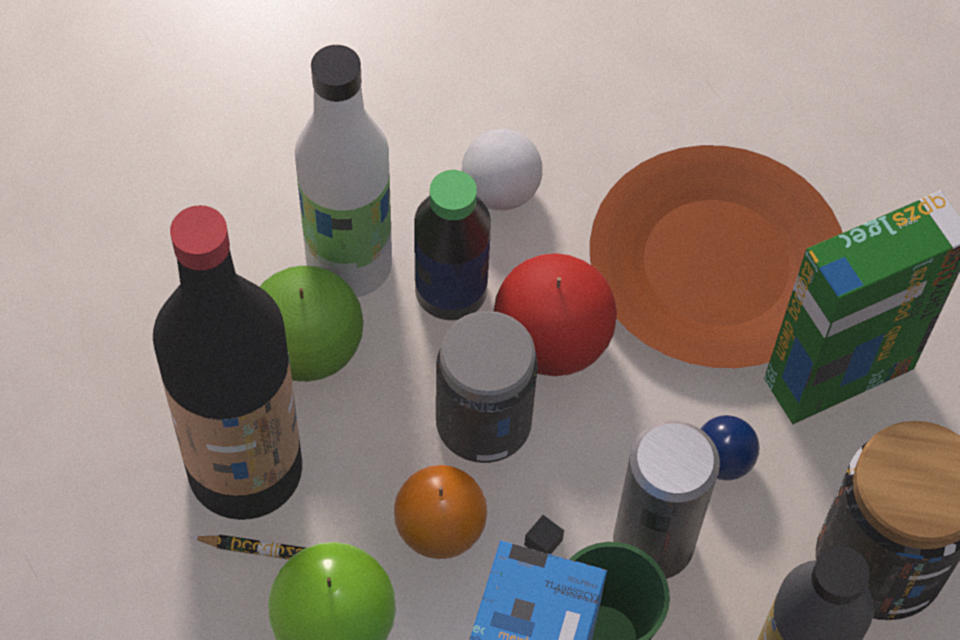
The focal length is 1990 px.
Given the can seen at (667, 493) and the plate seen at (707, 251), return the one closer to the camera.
The can.
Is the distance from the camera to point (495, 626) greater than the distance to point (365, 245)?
No.
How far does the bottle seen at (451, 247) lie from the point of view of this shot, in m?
1.28 metres.
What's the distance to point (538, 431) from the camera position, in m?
1.33 metres.
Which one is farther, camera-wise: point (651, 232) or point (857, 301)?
Point (651, 232).
